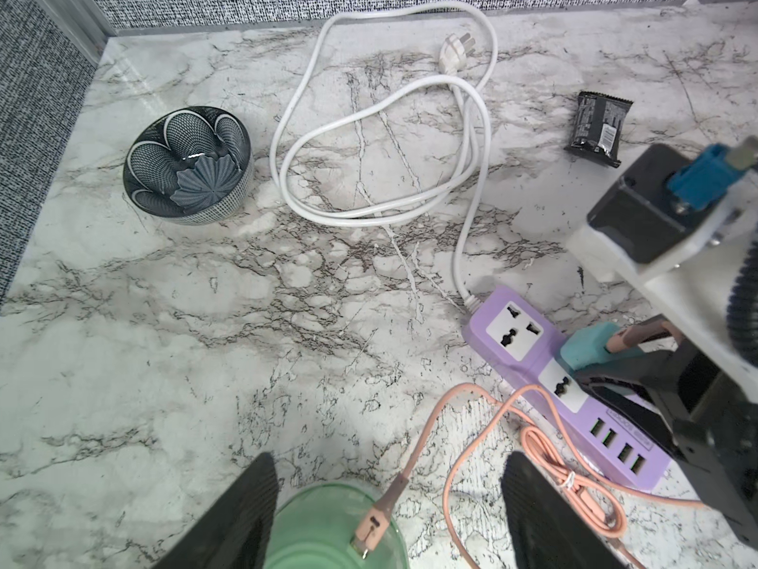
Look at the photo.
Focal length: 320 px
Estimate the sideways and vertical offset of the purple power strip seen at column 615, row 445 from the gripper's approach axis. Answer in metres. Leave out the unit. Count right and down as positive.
[0.161, 0.107]

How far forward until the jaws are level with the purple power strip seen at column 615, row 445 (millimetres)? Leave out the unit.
92

